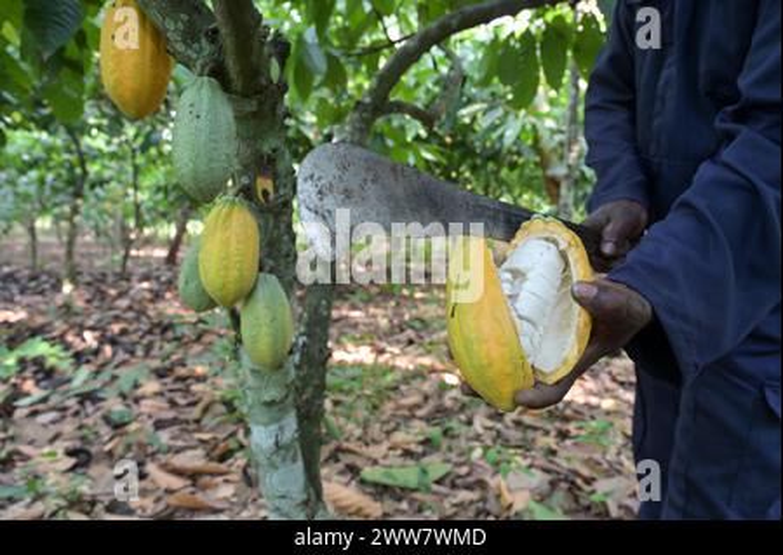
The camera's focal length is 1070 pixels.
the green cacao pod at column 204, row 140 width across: 0.07 m.
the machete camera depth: 1.25 m.
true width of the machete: 0.08 m.
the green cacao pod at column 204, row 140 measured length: 0.14 m.
